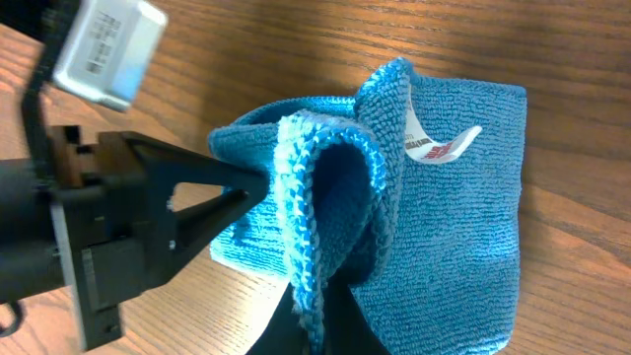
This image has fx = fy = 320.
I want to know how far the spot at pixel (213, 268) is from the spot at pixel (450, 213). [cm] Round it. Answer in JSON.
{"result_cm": 17}
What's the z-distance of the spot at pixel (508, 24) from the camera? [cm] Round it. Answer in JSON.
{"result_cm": 15}
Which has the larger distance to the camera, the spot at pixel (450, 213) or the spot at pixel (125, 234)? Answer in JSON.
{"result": "spot at pixel (450, 213)"}
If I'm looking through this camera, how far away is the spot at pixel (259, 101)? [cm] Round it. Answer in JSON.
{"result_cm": 21}
